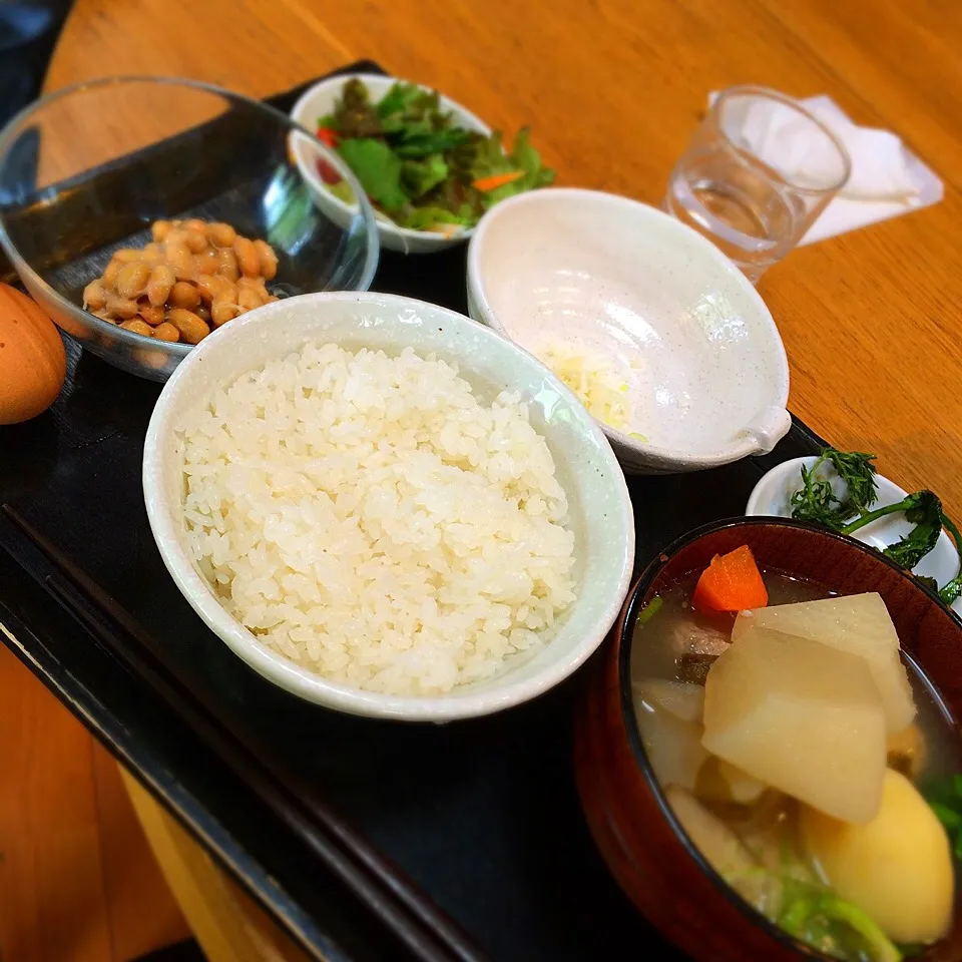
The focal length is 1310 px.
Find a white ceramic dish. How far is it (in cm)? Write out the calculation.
Position in the image: (488, 377)
Endpoints: (175, 373), (624, 589)
Apparent size = √((624 - 175)² + (589 - 373)²) = 498 px
Physical size ≈ 14.0 cm
Distance = focal length · physical size / apparent size = 1310 · 14.0 / 498 = 36.8 cm
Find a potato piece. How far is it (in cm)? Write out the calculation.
Position in the image: (800, 720)
Endpoints: (724, 654), (880, 793)
Apparent size = √((880 - 724)² + (793 - 654)²) = 209 px
Physical size ≈ 5.1 cm
Distance = focal length · physical size / apparent size = 1310 · 5.1 / 209 = 32.0 cm
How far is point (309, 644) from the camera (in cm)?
34.1
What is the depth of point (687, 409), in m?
0.452
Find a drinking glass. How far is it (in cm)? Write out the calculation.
Position in the image: (757, 176)
Endpoints: (716, 245), (799, 104)
Apparent size = √((799 - 716)² + (245 - 104)²) = 164 px
Physical size ≈ 6.4 cm
Distance = focal length · physical size / apparent size = 1310 · 6.4 / 164 = 51.1 cm
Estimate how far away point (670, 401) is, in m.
0.455
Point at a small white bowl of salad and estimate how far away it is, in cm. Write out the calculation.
Position in the image: (409, 159)
Endpoints: (291, 115), (549, 183)
Apparent size = √((549 - 291)² + (183 - 115)²) = 267 px
Physical size ≈ 10.2 cm
Distance = focal length · physical size / apparent size = 1310 · 10.2 / 267 = 50.0 cm
